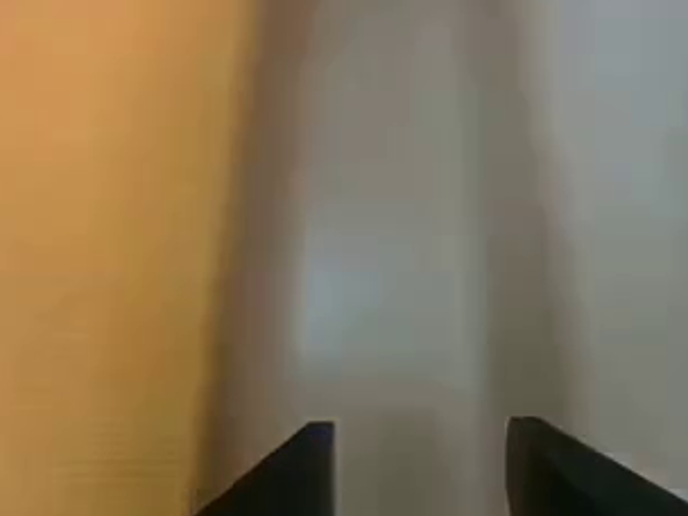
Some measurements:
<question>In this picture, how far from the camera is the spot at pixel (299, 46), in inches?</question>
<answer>Looks like 5.2 inches.</answer>
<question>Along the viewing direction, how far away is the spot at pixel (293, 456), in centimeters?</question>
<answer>Depth: 8.9 centimeters.</answer>
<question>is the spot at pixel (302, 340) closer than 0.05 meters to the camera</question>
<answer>no</answer>
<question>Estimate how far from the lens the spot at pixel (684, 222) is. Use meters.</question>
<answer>0.117 meters.</answer>
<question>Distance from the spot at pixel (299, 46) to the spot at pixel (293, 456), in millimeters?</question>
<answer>approx 75 millimeters</answer>
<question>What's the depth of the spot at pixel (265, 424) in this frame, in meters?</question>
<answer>0.130 meters, roughly.</answer>
